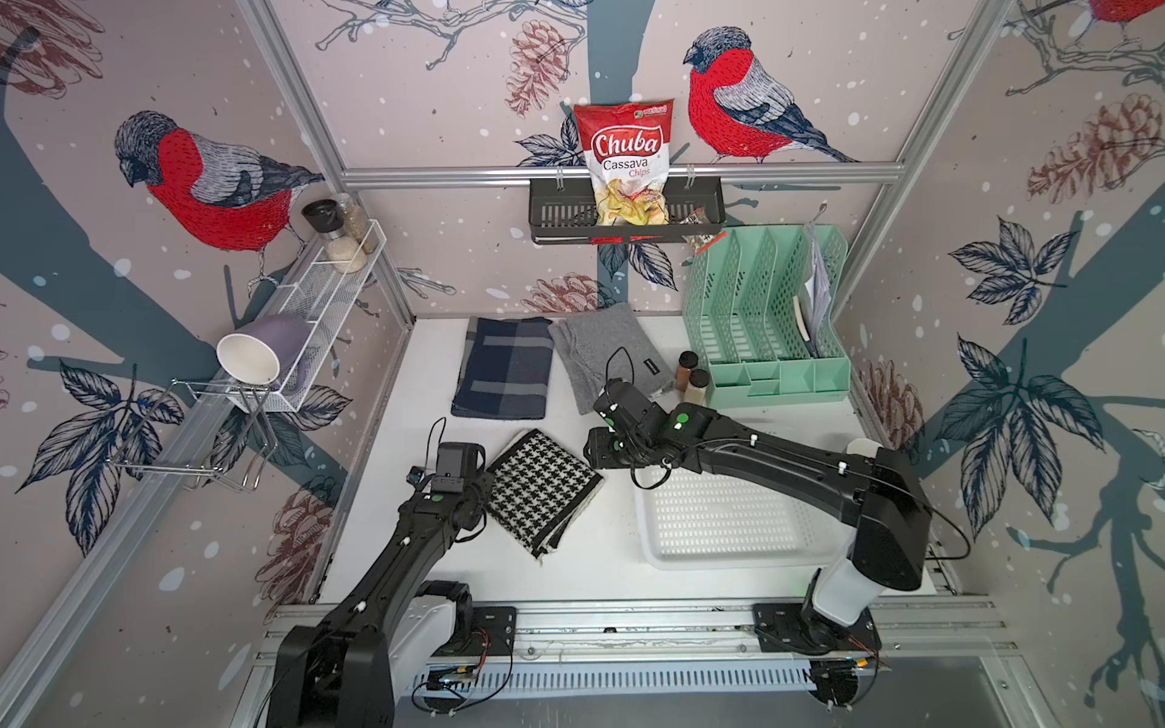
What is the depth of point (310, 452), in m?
0.885
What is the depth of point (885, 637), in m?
0.744
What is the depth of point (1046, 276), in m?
0.663
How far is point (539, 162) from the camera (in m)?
0.966
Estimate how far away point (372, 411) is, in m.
1.101
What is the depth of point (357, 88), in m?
0.823
